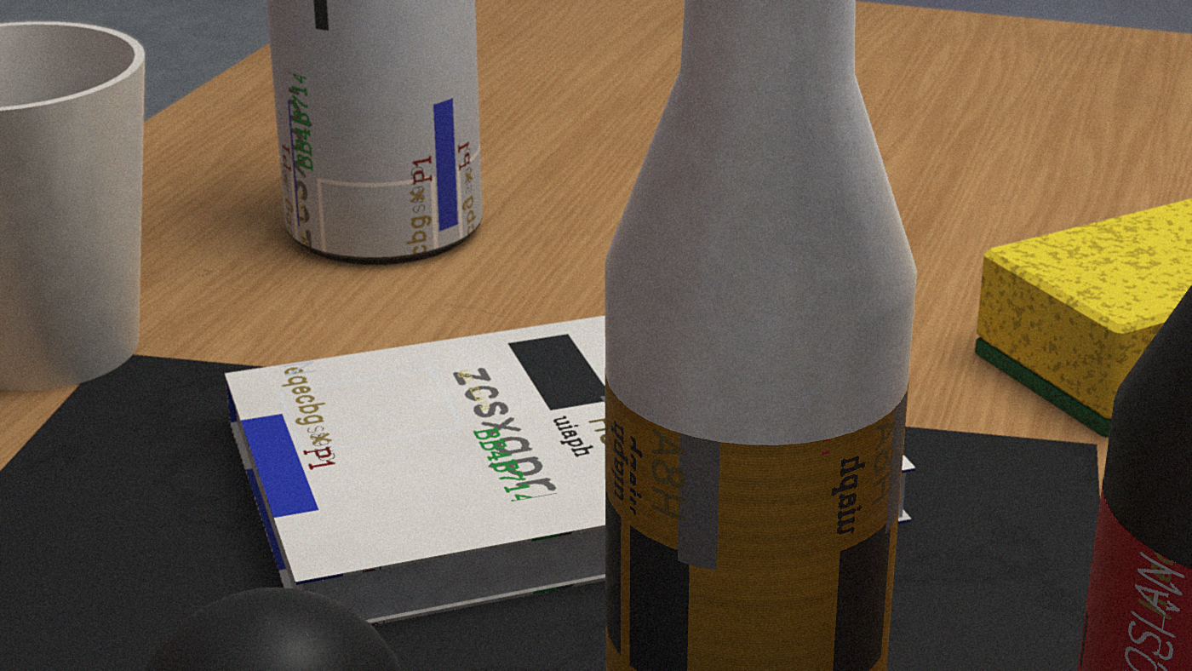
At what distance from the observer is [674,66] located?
89.5 centimetres

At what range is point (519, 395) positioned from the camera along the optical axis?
0.576m

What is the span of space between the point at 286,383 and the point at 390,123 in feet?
0.421

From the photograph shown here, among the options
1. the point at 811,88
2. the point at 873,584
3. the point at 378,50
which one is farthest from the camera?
the point at 378,50

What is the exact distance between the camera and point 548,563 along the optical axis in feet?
1.686

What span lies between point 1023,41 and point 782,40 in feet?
2.033

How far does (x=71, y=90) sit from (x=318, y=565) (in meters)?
0.226

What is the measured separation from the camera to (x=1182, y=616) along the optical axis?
13.48 inches

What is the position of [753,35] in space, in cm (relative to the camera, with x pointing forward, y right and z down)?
(33.7, 2.7, -5.2)

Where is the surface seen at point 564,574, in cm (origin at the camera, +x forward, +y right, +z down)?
(51.7, -0.9, 6.4)

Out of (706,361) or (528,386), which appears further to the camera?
(528,386)

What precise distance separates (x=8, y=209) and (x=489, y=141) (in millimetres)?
270

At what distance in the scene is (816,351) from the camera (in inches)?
13.74

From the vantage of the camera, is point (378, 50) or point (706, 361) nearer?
point (706, 361)

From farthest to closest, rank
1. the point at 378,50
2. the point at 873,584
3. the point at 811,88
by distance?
the point at 378,50 → the point at 873,584 → the point at 811,88

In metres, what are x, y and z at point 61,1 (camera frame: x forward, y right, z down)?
(3.245, -0.898, -0.562)

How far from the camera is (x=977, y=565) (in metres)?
0.526

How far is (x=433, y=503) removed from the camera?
0.522 metres

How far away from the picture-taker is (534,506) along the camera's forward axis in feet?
1.708

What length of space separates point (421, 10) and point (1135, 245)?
25.1 cm

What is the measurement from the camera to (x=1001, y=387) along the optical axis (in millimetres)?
617

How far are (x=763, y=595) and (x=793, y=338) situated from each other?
0.056m

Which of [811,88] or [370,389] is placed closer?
[811,88]
